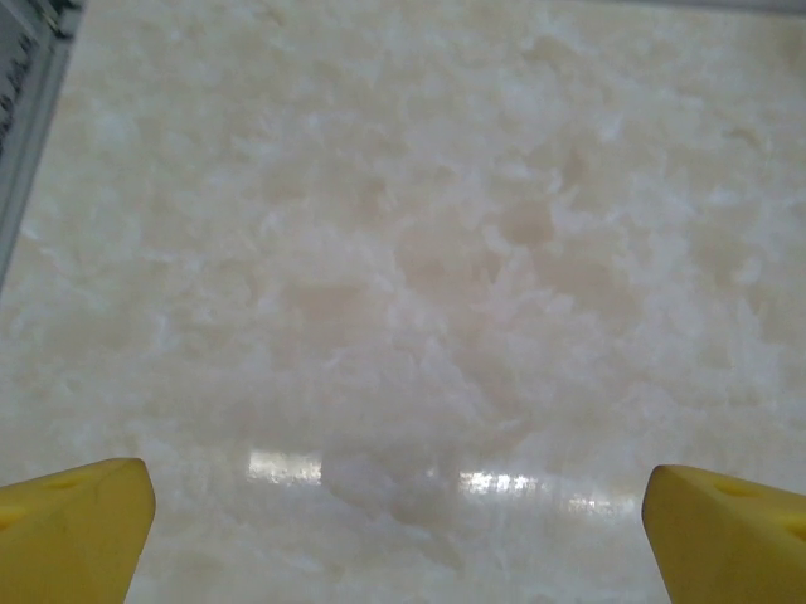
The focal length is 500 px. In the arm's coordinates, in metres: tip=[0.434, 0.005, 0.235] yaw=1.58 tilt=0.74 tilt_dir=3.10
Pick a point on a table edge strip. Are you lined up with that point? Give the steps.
Table edge strip: at (25, 113)
Going straight down, the gripper lands at: (380, 463)
Gap right in the image: about -0.276 m
Gap up in the image: about 0.254 m
Image right, in the arm's axes = (cos(yaw), sin(yaw)) = (cos(1.58), sin(1.58)) = (-0.009, 1.000)
Image up, in the arm's axes = (-sin(yaw), cos(yaw)) = (-1.000, -0.009)
Move = gap right * image right + gap up * image up = -0.276 * (-0.009, 1.000) + 0.254 * (-1.000, -0.009) = (-0.252, -0.278) m
Target = tip + move = (0.434, 0.005) + (-0.252, -0.278) = (0.182, -0.273) m
Distance to move = sqrt((-0.252)^2 + (-0.278)^2) = 0.375 m
Lined up (within 0.02 m)? 0.375 >= 0.02, so no
